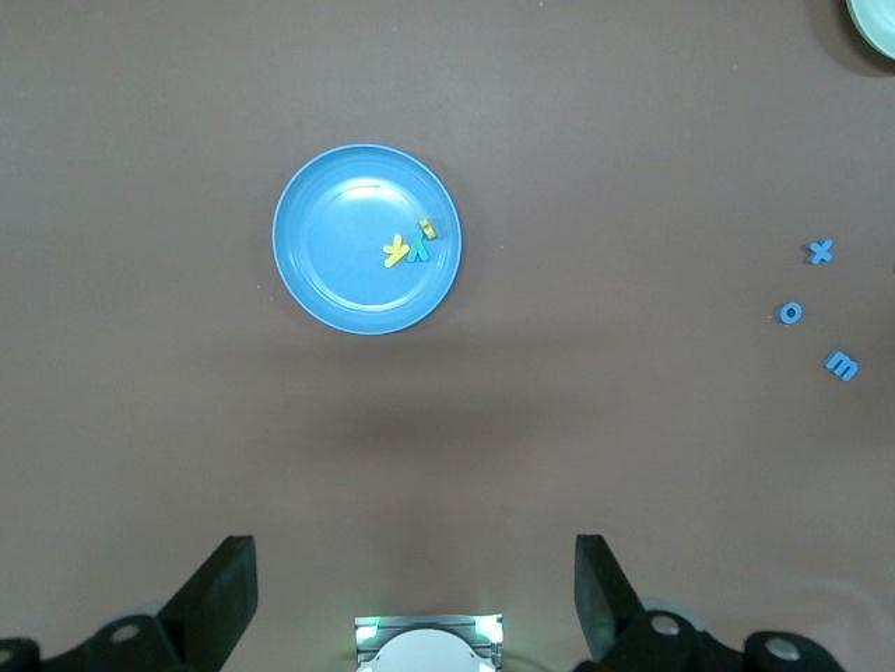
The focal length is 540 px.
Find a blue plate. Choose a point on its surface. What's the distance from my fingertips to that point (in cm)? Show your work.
Where the fingertips would meet: pixel (417, 547), depth ≈ 16.4 cm
Blue plate: pixel (358, 196), depth ≈ 57.7 cm
Ahead = object depth - fingertip depth = 57.7 - 16.4 = 41.3 cm
Right of the fingertips ≈ -8.9 cm
Down from the fingertips ≈ -21.7 cm
Straight-line distance = √(ahead² + right² + down²) = √(41.3² + (-8.9)² + (-21.7)²) = 47.5 cm
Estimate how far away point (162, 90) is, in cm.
55.1
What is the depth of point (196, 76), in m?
0.549
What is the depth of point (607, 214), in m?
0.596
